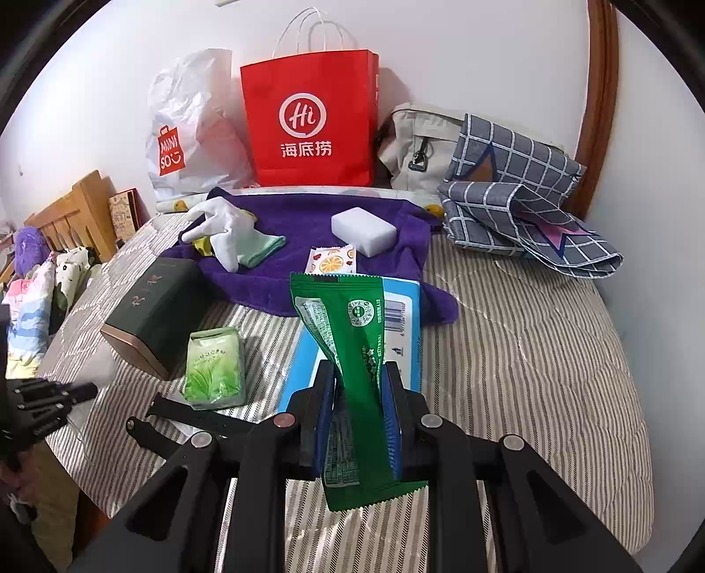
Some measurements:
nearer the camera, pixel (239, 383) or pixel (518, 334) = pixel (239, 383)
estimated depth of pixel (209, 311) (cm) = 28.7
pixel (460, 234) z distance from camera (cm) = 32.9
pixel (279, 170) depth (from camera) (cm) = 46.3
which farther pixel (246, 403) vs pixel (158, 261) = pixel (158, 261)
